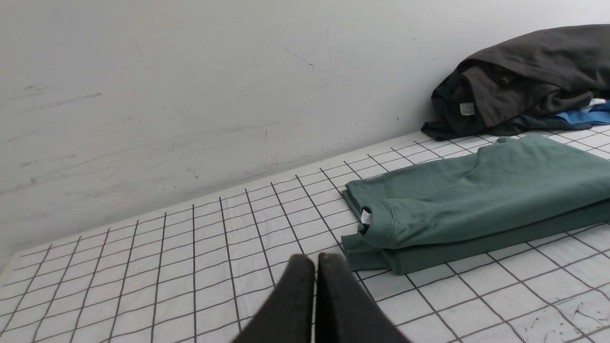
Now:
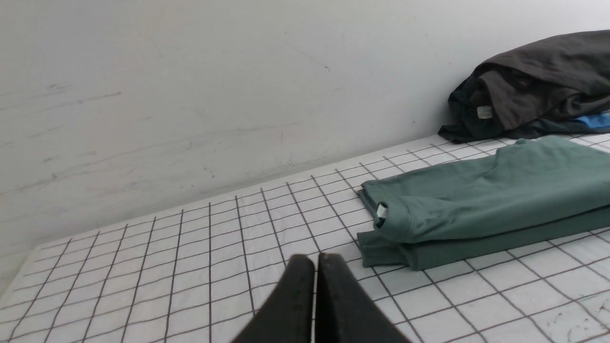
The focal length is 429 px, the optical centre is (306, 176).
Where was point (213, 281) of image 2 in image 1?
[198, 289]
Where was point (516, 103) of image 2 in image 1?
[498, 100]
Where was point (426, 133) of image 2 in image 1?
[410, 130]
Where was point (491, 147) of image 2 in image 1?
[473, 145]
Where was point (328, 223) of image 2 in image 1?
[313, 225]
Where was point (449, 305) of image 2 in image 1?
[431, 310]
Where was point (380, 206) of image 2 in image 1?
[364, 212]
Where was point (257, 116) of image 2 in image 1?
[239, 115]
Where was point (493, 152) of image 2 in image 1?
[474, 150]
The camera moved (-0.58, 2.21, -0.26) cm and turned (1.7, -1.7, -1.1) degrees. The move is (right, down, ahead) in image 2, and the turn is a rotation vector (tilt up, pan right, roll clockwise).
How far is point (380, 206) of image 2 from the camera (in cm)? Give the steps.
In image 1: (364, 212)
Lens distortion: small
Without the rotation = (364, 212) rotated by (-1.7, 1.7, 1.1) degrees = (376, 226)
Disparity in y = 226 - 206 = 20 px
Pixels from centre = 226 - 176 = 50 px
Depth = (focal length * move down - pixels from centre * move ahead) / disparity = (429 * 2.21 - 50 * (-0.26)) / 20 = (948.09 - (-13)) / 20 = 961.09 / 20 = 48.1 cm
